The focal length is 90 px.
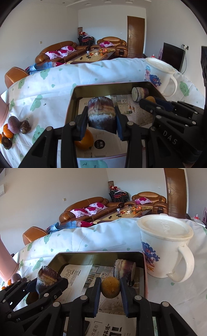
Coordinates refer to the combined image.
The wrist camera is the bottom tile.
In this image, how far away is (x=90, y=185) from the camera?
2859 millimetres

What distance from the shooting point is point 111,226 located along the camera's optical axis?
246 mm

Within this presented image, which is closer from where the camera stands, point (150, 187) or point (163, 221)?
point (163, 221)

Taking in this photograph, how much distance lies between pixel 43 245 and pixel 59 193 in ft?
9.10

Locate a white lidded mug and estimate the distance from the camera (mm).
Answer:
(165,246), 100 mm

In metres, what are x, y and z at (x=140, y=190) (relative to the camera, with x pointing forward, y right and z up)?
(3.005, 1.518, 2.664)

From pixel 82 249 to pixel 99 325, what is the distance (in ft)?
0.64

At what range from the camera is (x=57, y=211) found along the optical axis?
2.29 metres

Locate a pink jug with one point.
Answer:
(1,258)

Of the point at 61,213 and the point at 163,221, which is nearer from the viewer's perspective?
the point at 163,221

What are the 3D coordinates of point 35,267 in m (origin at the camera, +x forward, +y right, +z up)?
(0.271, -0.257, -0.054)

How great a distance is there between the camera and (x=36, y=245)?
318 millimetres

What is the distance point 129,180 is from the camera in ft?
9.88

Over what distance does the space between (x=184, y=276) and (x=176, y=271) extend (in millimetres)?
38

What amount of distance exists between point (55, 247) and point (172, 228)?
1.070ft

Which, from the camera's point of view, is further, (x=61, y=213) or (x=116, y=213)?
(x=61, y=213)

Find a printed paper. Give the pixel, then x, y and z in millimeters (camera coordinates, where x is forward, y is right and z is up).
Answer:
[108,331], at (93, 5, -110)

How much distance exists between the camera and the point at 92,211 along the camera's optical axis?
2380mm

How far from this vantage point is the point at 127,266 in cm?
14.4

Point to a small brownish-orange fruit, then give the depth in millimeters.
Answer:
(110,287), 100 millimeters

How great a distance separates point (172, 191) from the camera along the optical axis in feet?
7.49
